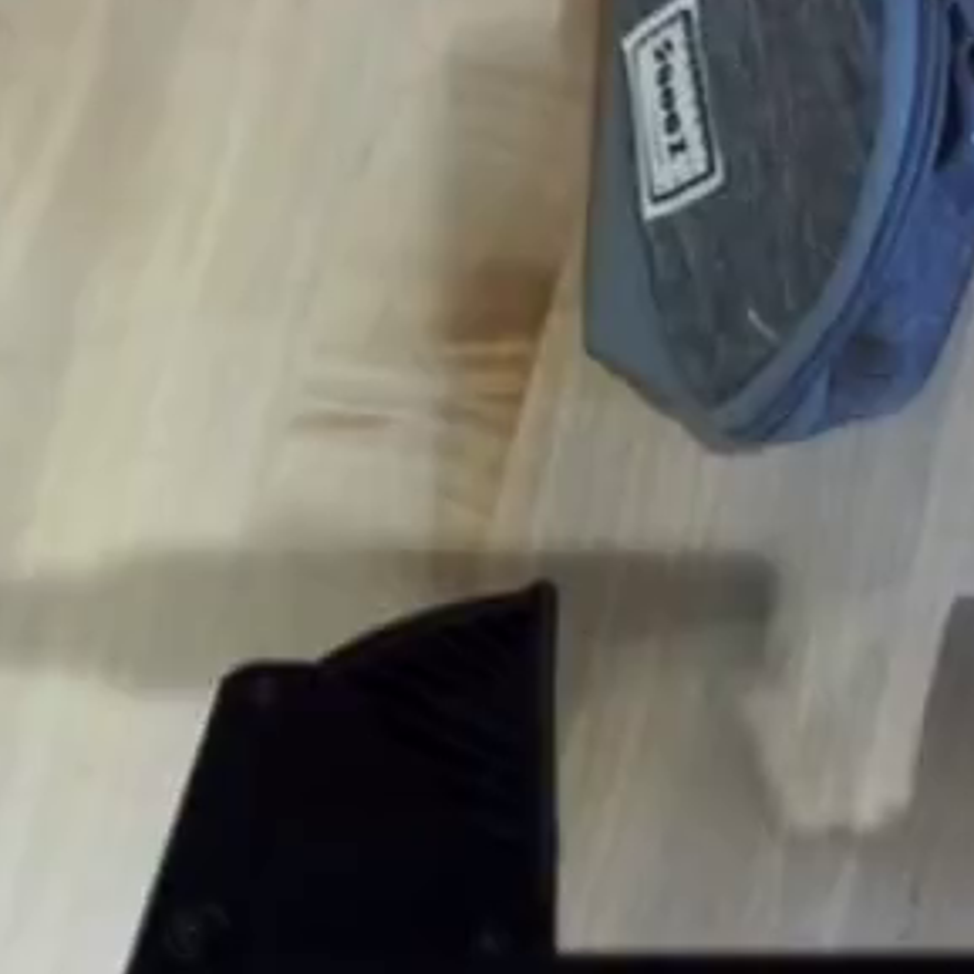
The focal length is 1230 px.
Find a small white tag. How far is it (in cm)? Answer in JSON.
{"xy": [665, 69], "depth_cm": 22.8}
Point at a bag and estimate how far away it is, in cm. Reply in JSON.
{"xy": [830, 32], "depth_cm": 19.9}
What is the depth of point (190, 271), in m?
0.26
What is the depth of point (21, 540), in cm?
24.8
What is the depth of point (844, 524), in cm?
26.9
